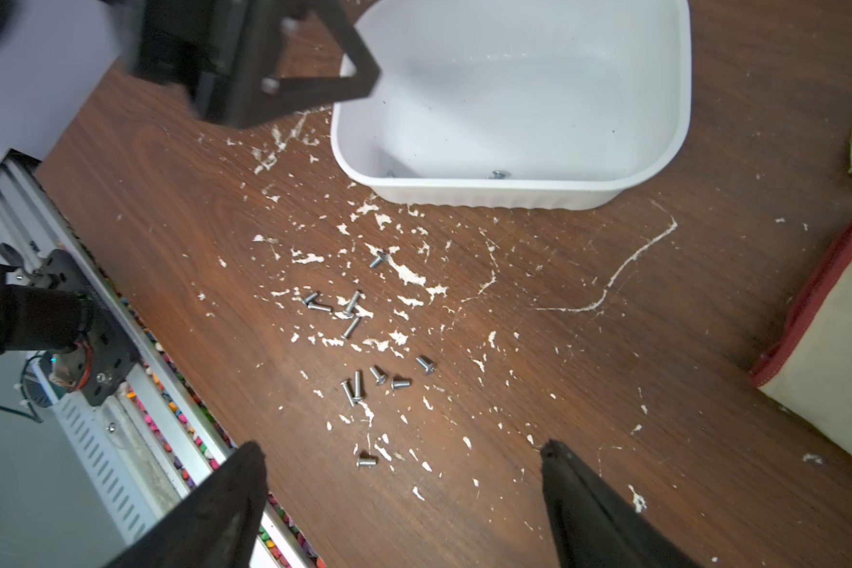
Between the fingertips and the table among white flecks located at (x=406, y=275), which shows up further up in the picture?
the table among white flecks located at (x=406, y=275)
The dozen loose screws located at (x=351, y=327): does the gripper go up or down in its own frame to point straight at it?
down
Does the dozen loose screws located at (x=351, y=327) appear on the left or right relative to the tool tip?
left
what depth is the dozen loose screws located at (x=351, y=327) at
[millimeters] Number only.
296
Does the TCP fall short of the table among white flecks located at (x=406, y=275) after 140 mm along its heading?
yes
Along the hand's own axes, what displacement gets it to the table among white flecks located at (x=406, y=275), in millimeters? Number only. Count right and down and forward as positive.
(4, 41, 202)
